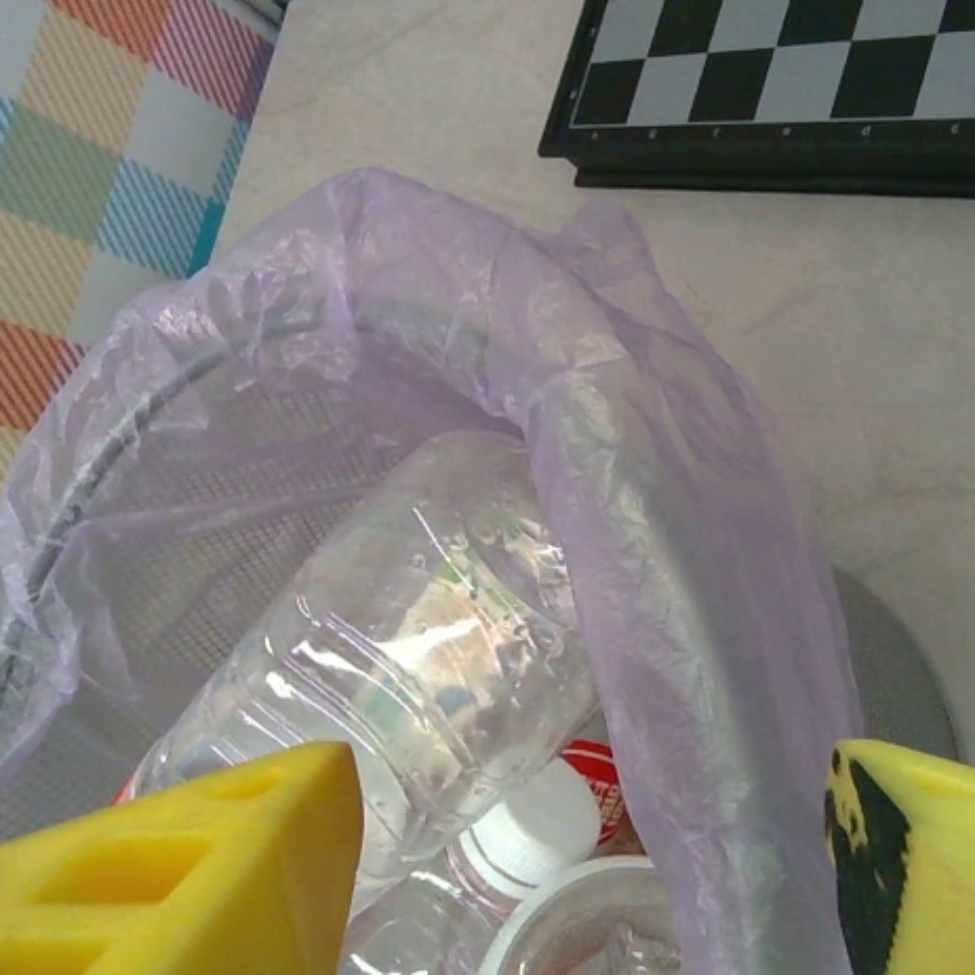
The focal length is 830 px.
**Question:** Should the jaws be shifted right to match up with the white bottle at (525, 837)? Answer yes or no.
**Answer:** no

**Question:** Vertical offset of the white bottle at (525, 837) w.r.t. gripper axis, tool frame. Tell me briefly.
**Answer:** 3.4 inches down in the wrist view.

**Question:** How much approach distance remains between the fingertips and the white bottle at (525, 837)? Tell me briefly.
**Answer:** The white bottle at (525, 837): 2.5 inches.

